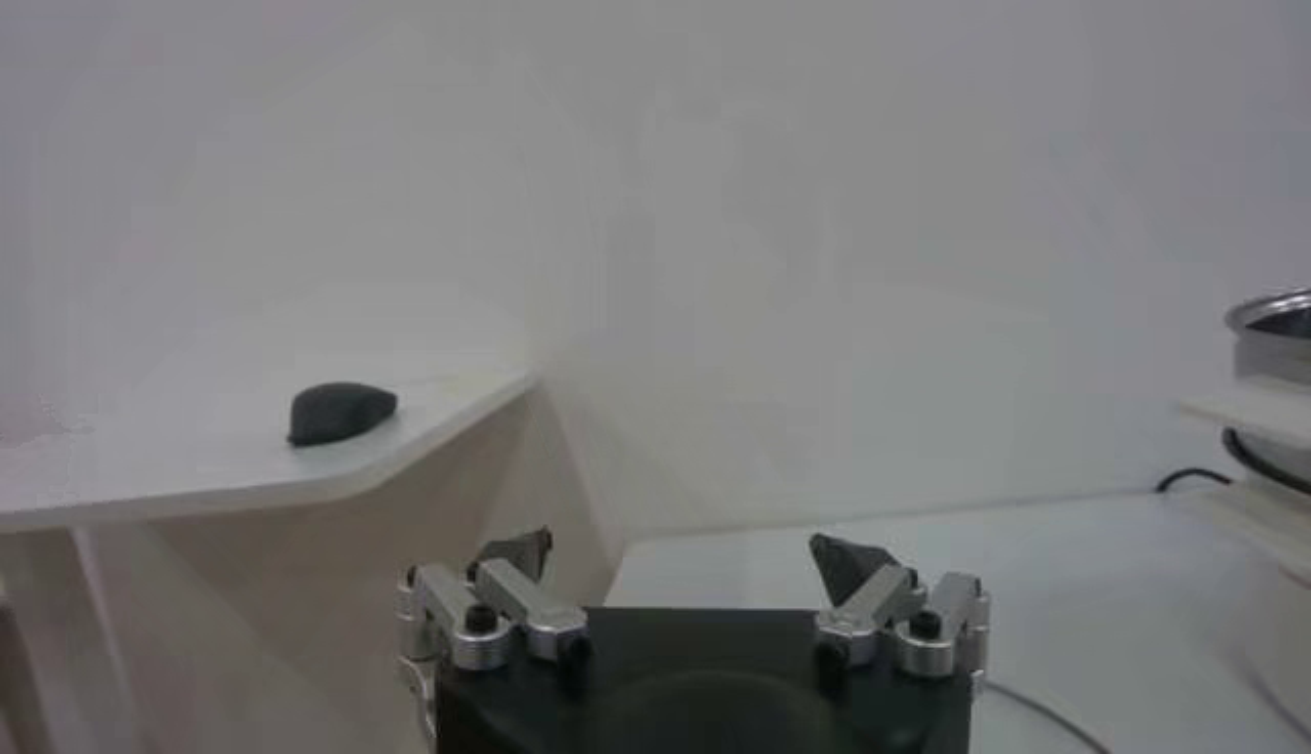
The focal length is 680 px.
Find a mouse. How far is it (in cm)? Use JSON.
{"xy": [339, 408], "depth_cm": 50.6}
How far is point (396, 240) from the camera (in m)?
0.708
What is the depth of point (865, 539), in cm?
67.1
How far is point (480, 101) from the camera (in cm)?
66.6
